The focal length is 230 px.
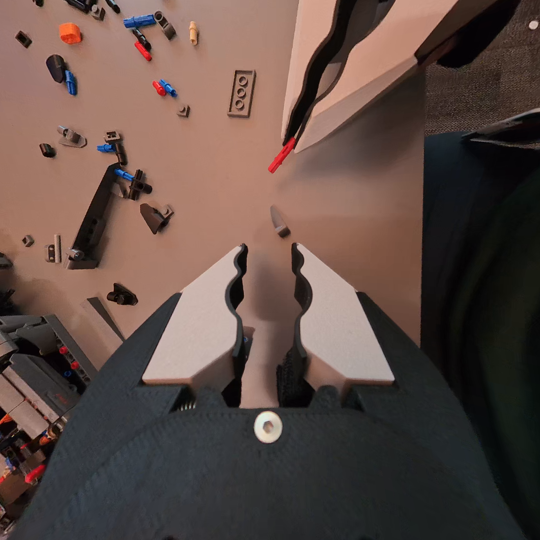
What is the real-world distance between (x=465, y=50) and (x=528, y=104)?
1.119m

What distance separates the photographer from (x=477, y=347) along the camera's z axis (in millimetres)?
154

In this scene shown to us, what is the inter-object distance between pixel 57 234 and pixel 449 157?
0.378 m

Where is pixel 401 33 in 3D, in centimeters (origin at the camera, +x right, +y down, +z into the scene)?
(5.0, -9.1, 8.7)

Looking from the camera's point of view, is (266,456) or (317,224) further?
(317,224)

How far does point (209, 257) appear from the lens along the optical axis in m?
0.173

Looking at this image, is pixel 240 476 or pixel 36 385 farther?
pixel 36 385

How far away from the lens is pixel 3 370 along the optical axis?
0.161 metres

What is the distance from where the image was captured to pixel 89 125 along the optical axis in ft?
0.606

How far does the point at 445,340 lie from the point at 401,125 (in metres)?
0.168

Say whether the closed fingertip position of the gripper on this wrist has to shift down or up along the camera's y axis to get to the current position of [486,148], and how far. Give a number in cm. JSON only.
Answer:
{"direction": "up", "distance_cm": 10.6}

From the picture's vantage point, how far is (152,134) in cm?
17.6

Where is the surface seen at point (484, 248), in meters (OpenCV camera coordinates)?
(0.162, -0.016, 0.171)

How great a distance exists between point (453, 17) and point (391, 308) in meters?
0.137

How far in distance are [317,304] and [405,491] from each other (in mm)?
54

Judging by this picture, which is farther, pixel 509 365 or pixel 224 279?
pixel 509 365

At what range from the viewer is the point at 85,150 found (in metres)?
0.186

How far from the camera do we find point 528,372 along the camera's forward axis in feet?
0.423

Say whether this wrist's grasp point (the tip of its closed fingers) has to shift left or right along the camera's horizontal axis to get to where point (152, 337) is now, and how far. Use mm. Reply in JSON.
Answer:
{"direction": "left", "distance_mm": 38}

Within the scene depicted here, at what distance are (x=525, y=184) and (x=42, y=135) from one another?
389 mm

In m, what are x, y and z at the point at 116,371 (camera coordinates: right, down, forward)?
(-0.044, 0.029, 0.064)

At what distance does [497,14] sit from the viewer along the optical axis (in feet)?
0.289

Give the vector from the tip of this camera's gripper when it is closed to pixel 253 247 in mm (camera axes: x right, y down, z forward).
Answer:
(-12, -1, 15)

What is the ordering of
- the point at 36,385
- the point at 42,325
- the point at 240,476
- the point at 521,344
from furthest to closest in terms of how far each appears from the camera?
the point at 42,325 > the point at 36,385 > the point at 521,344 > the point at 240,476

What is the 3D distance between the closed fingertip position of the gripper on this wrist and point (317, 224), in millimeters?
38

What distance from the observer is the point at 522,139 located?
0.666 feet

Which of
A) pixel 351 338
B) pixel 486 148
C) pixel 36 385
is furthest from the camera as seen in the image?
pixel 486 148
